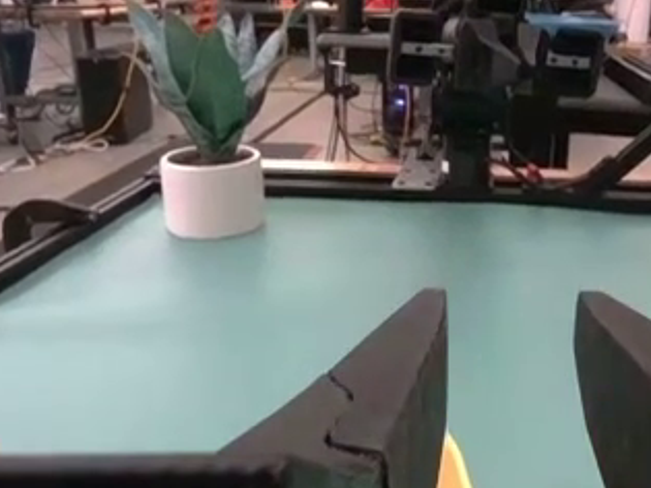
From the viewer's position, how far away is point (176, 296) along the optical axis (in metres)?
0.504

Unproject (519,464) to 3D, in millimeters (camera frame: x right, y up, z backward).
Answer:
(94, -107, -318)

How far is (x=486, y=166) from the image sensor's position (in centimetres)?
66.6

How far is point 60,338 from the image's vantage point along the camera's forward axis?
465 millimetres

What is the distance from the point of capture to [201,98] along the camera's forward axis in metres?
0.633

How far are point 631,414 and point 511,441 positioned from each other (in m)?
0.273

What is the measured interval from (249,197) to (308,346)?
0.728ft

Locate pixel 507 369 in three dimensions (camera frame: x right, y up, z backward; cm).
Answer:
(10.7, -7.4, -38.6)

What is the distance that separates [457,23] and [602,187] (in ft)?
0.755

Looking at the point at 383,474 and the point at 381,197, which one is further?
the point at 381,197

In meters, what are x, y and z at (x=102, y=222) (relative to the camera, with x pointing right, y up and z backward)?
(-0.192, 0.020, -0.638)

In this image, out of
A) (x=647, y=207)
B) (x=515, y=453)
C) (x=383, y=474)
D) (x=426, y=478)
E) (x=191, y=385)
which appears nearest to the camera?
(x=383, y=474)

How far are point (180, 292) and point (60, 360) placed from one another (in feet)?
0.309

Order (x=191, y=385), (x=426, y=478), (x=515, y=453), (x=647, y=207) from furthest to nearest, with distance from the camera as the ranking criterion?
(x=647, y=207) > (x=191, y=385) > (x=515, y=453) > (x=426, y=478)

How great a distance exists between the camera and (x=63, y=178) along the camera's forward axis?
9.969 ft

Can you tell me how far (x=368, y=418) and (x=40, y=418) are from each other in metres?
0.367

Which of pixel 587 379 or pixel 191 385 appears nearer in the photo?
pixel 587 379

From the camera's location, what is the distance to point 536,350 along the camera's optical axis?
0.401m

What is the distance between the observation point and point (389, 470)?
0.057 metres

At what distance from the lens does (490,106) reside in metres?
0.632

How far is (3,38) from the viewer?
390.4cm

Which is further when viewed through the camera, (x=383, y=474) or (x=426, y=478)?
(x=426, y=478)

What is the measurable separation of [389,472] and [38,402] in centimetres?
38.8
